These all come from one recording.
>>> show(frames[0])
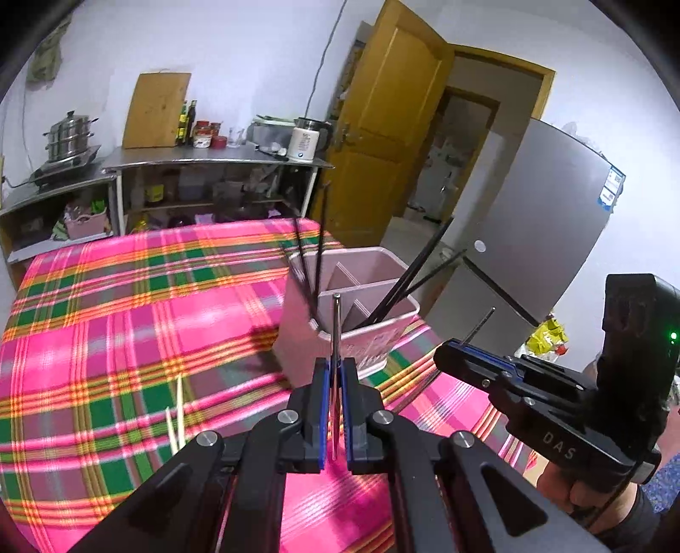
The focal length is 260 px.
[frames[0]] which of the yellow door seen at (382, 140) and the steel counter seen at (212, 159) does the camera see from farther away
yellow door
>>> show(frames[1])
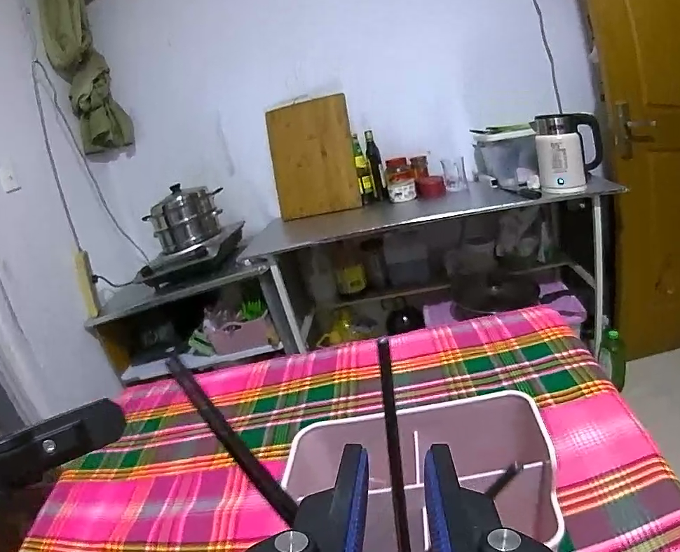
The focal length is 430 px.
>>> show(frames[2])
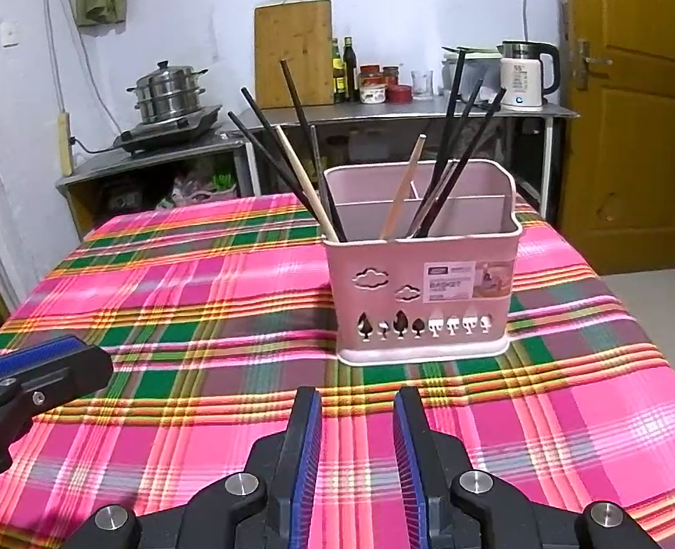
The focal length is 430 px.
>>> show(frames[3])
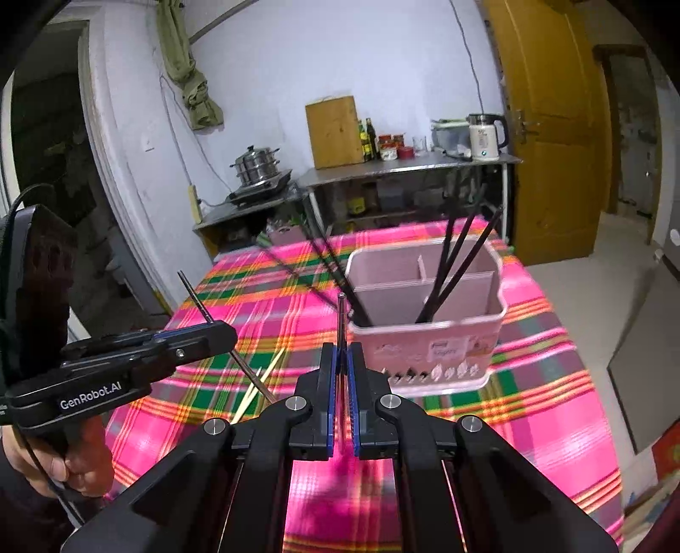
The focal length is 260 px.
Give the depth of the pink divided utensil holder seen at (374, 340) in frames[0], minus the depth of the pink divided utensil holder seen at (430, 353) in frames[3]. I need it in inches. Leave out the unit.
2.4
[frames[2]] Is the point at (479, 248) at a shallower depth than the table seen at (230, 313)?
yes
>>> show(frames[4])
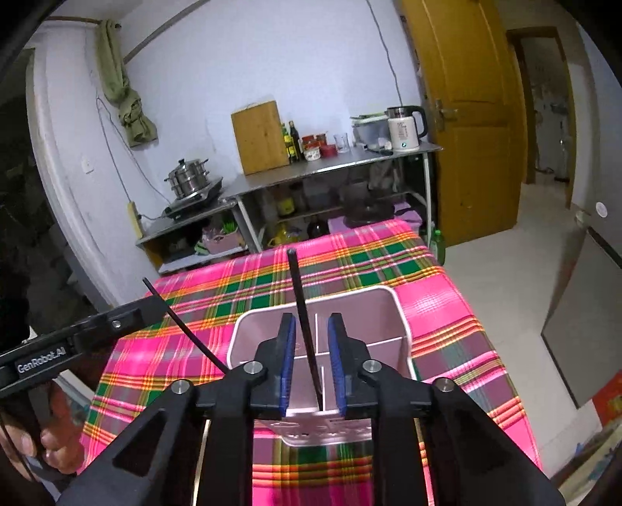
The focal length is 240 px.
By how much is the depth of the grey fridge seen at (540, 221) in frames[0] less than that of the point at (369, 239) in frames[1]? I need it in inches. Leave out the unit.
31.7
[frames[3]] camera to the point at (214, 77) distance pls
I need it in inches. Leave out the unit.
47.5
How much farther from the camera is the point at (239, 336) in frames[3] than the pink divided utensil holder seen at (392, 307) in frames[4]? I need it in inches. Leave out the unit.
9.2
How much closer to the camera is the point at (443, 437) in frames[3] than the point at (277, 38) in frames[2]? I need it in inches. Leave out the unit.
57.7
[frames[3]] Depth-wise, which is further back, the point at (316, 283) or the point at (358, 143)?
point at (358, 143)
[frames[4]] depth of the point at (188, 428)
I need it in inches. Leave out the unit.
2.1
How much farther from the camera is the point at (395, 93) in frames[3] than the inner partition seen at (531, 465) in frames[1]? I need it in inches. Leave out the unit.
40.9
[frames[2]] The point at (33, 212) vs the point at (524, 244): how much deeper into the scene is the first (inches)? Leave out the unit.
28.5
